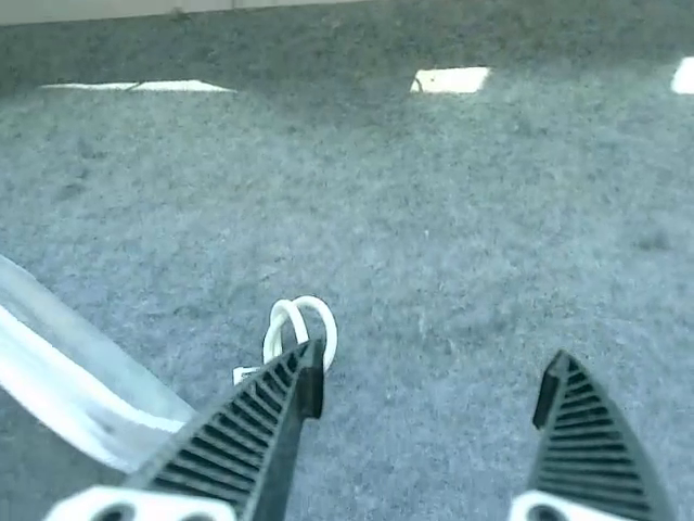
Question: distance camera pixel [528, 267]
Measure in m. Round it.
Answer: Approx. 0.29 m.

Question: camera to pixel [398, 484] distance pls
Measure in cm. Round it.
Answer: Approx. 24 cm.

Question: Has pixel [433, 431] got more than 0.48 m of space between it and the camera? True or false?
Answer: False.

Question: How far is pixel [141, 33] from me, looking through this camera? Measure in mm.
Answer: Approx. 473 mm.

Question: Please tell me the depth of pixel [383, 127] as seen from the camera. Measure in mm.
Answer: Approx. 368 mm.

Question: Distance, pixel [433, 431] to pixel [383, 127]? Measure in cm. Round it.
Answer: Approx. 22 cm.

